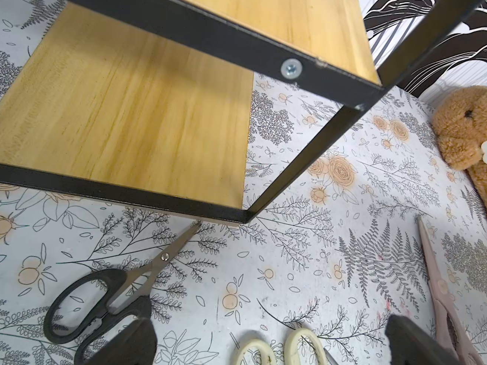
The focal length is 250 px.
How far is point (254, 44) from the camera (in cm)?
8.2
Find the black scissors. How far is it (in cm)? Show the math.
Position in the image: (118, 279)
Endpoints: (115, 268), (149, 317)
Size in the image = √((149 − 115)² + (317 − 268)²) = 60 px
Real size ≈ 4.1 cm
Depth = focal length × real size / size in the image = 250 × 4.1 / 60 = 17.1 cm
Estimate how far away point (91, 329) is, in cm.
16.7
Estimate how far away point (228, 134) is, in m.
0.26
